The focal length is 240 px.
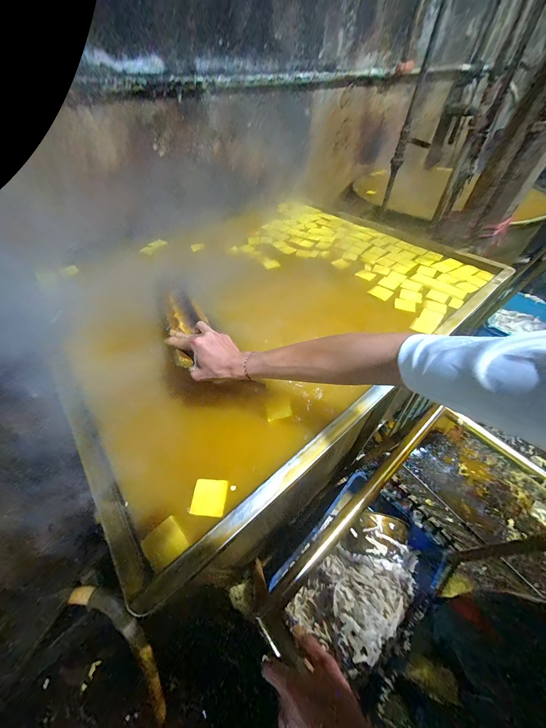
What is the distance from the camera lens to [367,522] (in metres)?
0.781

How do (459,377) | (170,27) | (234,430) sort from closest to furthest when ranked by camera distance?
1. (459,377)
2. (234,430)
3. (170,27)

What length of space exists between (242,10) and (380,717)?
2.038 metres

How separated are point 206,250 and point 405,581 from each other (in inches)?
52.97

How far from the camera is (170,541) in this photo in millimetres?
365

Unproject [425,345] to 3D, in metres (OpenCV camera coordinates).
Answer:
(0.165, -0.020, 0.264)

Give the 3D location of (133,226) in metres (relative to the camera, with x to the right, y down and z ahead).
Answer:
(-0.524, -0.514, 0.908)

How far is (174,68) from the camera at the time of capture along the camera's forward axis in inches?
30.96

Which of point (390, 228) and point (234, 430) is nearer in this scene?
point (234, 430)

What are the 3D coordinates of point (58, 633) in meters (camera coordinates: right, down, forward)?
(-0.333, 0.418, 0.377)

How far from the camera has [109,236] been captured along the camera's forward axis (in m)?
0.891

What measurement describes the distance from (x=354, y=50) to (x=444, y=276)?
1.199 metres

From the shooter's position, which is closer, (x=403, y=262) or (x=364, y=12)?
(x=403, y=262)

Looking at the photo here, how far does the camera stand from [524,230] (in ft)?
4.122

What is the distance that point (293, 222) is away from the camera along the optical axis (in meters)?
1.113

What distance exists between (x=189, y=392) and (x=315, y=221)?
1.025 meters

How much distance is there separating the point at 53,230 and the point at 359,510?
1182mm

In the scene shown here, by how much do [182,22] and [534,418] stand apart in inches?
51.14

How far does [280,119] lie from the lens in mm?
1134

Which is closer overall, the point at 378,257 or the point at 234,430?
the point at 234,430

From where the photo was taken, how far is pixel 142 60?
74.3 centimetres

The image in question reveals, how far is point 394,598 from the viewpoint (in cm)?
70.8

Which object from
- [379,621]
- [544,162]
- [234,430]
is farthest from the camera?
[544,162]
